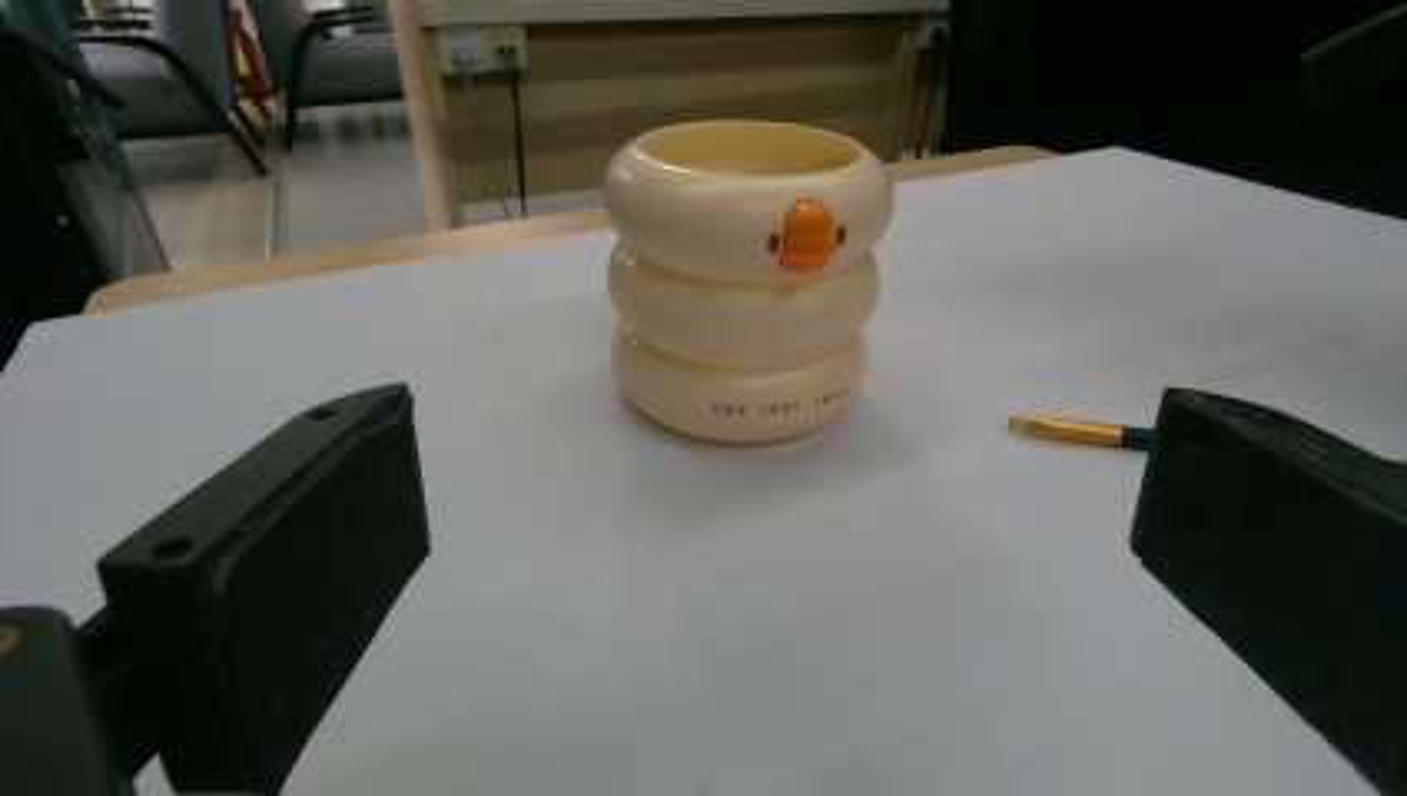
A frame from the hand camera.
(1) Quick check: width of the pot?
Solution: Best guess: 96 mm.
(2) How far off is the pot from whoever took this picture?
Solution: Roughly 233 mm.
